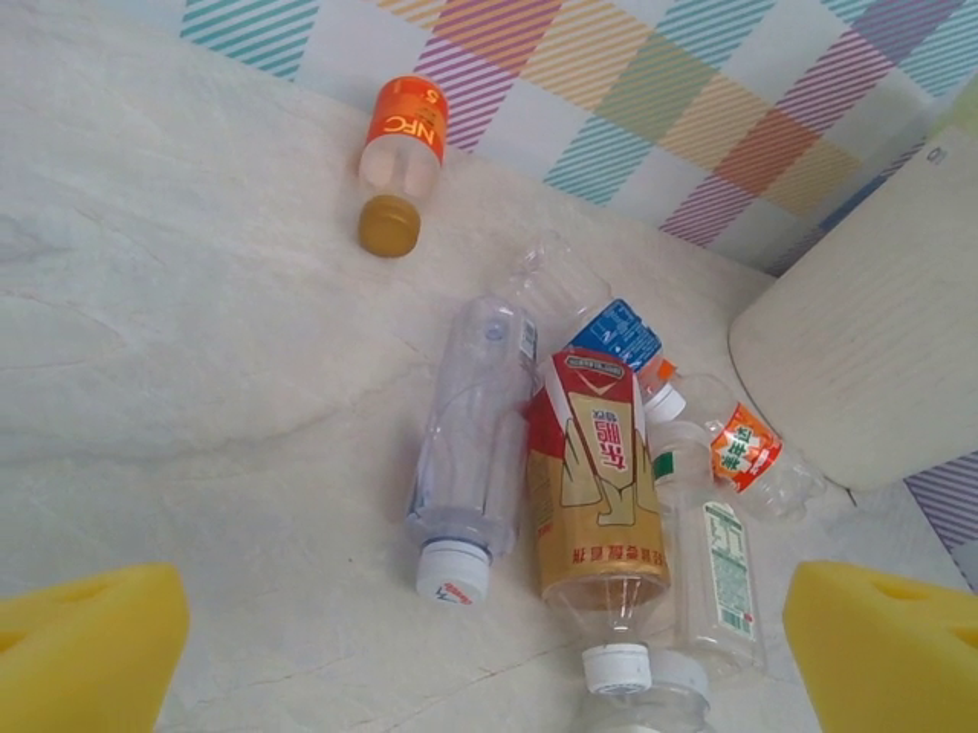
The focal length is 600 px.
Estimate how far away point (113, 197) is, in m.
0.328
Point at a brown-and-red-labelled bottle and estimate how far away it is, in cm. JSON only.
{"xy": [402, 156], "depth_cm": 41.8}
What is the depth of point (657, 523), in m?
0.308
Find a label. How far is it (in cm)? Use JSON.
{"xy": [413, 106], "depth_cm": 43.5}
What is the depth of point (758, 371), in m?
0.568
